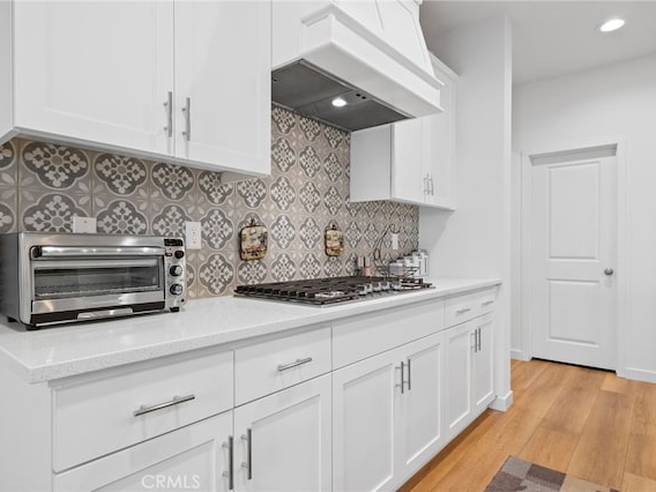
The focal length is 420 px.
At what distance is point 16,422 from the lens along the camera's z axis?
3.24 ft

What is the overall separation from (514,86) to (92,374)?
448cm

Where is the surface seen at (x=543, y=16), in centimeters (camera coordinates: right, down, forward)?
(152, -162, 292)

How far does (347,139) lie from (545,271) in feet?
8.64

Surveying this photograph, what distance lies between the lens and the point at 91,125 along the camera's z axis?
3.82 feet

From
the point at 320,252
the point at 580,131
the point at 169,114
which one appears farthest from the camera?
the point at 580,131

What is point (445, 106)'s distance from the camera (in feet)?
9.80

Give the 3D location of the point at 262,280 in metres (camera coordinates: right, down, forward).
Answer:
(-0.32, 0.17, 2.04)

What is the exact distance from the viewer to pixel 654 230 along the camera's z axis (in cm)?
343

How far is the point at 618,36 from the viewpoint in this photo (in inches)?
125

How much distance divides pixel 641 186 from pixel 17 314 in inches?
167

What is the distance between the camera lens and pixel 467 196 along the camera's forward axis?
305 cm

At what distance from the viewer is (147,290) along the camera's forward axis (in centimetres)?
135

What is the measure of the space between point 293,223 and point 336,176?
48 centimetres

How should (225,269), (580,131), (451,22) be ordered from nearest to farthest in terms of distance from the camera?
1. (225,269)
2. (451,22)
3. (580,131)

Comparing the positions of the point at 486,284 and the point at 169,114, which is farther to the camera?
the point at 486,284

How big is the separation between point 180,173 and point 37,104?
665mm

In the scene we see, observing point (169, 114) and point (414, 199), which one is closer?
point (169, 114)

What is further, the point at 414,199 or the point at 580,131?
the point at 580,131

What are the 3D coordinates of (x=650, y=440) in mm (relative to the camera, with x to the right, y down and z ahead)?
(1883, 1135, 2400)

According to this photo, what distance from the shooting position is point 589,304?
3836mm

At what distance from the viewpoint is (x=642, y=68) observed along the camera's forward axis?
137 inches

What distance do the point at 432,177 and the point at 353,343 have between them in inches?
65.7
